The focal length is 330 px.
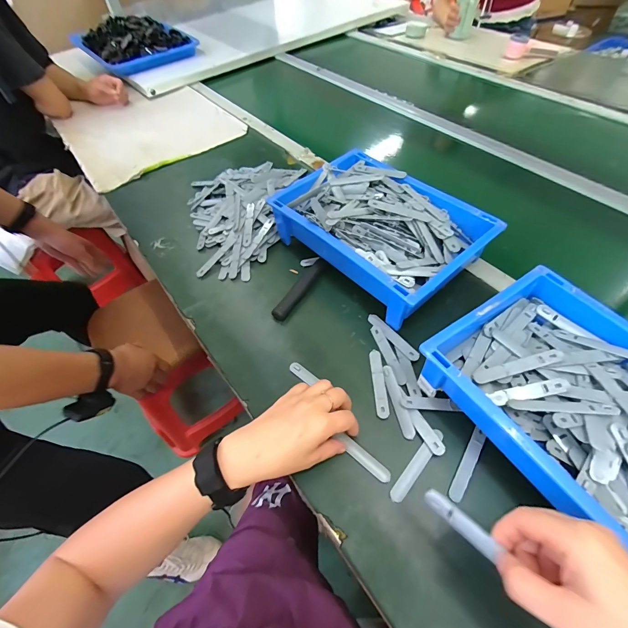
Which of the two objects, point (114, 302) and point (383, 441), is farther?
point (114, 302)

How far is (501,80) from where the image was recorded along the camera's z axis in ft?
3.213

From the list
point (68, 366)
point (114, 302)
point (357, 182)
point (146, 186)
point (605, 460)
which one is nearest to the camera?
point (605, 460)

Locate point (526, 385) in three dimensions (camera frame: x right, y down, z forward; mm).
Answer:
(229, 77, 352)

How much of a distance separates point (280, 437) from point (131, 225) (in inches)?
21.56

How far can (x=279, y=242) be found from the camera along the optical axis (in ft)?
1.975

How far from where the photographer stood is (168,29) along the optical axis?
112.7 centimetres

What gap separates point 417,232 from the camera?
1.582 ft

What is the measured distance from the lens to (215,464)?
29.5 cm

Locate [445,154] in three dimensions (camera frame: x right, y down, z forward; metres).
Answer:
(0.655, -0.796, 1.630)

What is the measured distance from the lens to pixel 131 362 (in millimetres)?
562

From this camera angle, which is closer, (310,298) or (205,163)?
(310,298)

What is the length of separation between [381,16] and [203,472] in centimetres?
178.7

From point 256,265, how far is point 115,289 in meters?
1.083

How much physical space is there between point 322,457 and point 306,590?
10.29 inches

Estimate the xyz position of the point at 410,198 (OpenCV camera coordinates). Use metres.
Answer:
(0.152, -0.181, 0.515)

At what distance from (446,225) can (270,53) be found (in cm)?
105.5

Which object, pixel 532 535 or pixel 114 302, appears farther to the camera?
pixel 114 302

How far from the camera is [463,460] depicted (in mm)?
367

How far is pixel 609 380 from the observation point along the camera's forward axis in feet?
1.121

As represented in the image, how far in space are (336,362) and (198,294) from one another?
0.261 m

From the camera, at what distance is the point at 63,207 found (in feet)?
3.325

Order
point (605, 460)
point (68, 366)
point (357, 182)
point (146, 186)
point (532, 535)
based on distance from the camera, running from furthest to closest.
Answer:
point (146, 186) > point (357, 182) > point (68, 366) > point (605, 460) > point (532, 535)
